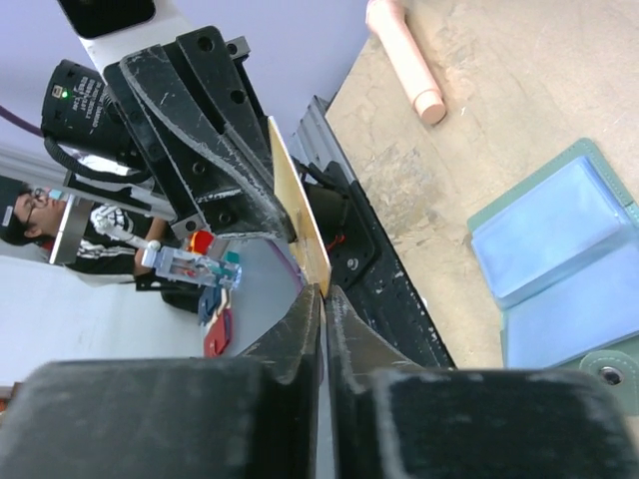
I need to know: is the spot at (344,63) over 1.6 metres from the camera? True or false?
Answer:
false
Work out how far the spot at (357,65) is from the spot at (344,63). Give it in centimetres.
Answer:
7.7 centimetres
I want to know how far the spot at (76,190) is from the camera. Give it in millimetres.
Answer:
613 millimetres
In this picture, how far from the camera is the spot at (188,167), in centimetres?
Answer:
20.4 centimetres
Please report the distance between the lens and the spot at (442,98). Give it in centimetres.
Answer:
40.0 centimetres
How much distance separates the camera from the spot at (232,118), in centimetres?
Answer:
18.9 centimetres
